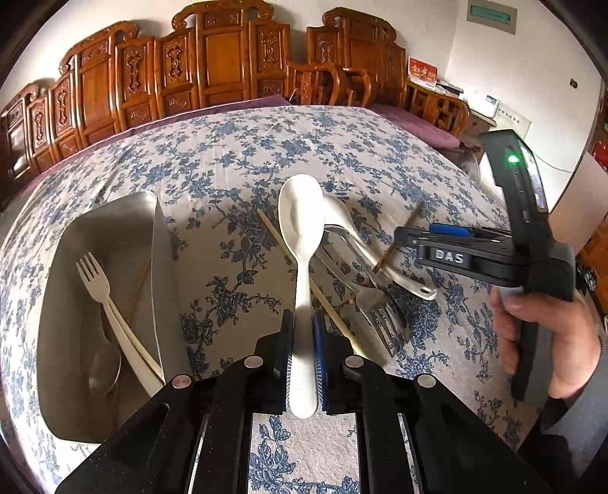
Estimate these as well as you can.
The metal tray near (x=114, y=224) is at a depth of 7.2 inches.
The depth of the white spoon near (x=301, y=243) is 6.3 inches.
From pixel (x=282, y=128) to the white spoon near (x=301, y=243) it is 14.6 inches.
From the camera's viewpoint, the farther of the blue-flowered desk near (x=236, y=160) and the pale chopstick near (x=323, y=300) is the blue-flowered desk.
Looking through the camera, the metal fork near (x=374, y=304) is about 6.6 inches away.
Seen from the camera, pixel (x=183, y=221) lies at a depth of 9.2 inches.
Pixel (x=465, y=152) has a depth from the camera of 48.1 inches.
